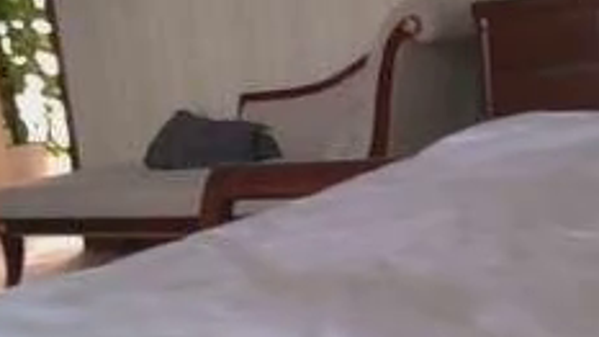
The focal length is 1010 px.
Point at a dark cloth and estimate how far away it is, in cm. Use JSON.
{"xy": [194, 142], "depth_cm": 368.3}
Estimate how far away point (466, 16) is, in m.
3.028
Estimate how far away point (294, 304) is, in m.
0.535
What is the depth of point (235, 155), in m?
3.672
